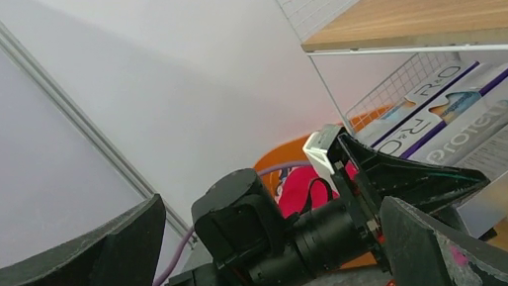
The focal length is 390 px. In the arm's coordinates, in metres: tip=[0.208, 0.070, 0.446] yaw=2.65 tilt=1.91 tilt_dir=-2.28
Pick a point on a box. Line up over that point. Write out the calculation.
Box: at (486, 77)
Spot straight below the gripper: (301, 245)
Error right in the image ≈ 0.177 m
Error up in the image ≈ 0.277 m
Image right, in the arm's axes = (cos(yaw), sin(yaw)) = (cos(2.65), sin(2.65)) = (-0.882, 0.472)
Image up, in the arm's axes = (-sin(yaw), cos(yaw)) = (-0.472, -0.882)
Move = error right · image right + error up · image up = 0.177 · (-0.882, 0.472) + 0.277 · (-0.472, -0.882) = (-0.287, -0.161) m
Target = tip + move = (0.208, 0.070) + (-0.287, -0.161) = (-0.079, -0.091) m
Length of the move = √((-0.287)² + (-0.161)²) = 0.329 m
Lined up before the move (within 0.02 m)? 0.329 ≥ 0.02, so no
